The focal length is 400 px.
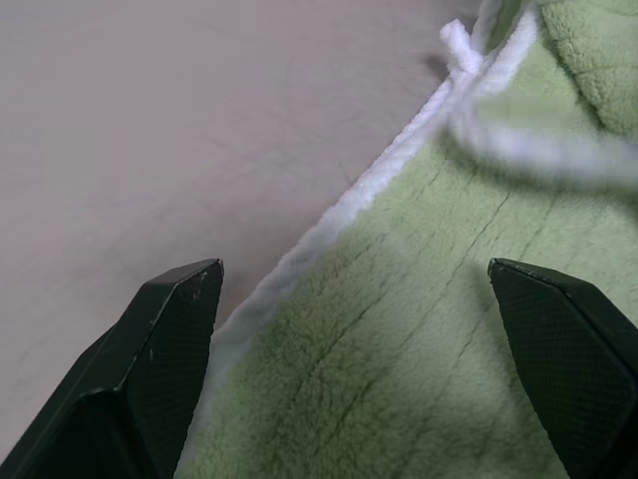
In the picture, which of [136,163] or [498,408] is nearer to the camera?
[498,408]

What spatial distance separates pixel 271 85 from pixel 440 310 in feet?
0.457

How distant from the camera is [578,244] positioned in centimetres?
10.9

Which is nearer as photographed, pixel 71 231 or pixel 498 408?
pixel 498 408

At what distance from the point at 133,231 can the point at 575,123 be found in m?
0.153

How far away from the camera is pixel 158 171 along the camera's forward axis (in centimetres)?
15.7

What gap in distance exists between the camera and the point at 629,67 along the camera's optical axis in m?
0.118

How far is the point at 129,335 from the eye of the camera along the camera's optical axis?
6.3cm

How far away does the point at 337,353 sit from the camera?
3.53 inches

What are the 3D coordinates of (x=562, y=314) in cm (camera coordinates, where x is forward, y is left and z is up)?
(7.2, -4.5, -1.4)

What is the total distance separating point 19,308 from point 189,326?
79 millimetres

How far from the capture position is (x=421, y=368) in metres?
0.092

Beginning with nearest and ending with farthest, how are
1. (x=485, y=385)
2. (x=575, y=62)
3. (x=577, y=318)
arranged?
(x=577, y=318), (x=485, y=385), (x=575, y=62)

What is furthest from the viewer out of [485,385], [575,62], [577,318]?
[575,62]

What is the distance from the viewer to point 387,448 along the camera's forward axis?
0.261 ft

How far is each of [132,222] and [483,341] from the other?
0.122 meters

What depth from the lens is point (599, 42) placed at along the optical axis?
12.3 centimetres

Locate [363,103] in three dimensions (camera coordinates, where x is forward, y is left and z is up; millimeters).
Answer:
(177, -20, 62)

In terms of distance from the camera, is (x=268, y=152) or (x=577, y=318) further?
(x=268, y=152)

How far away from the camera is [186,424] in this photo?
0.076m

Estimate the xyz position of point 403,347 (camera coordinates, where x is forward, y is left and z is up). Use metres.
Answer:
(0.095, -0.020, -0.026)

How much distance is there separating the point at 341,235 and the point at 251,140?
0.250 ft

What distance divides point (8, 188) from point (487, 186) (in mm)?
179
